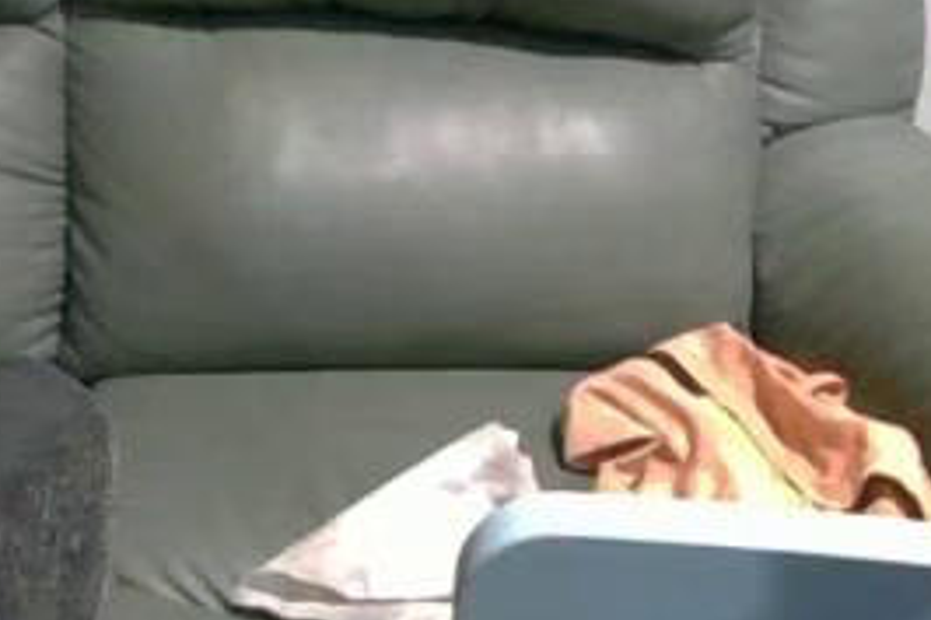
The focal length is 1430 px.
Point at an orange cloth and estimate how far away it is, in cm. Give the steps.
Position in the image: (701, 418)
Opposite edges: (570, 400), (908, 431)
Size in the image = √((908 − 570)² + (431 − 400)²) = 339 px
Actual size ≈ 21.1 cm
Distance from the camera = focal length × actual size ÷ size in the image = 1430 × 21.1 ÷ 339 = 89.0 cm
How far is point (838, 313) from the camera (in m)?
1.004
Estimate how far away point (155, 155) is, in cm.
98.6
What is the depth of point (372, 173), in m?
1.001
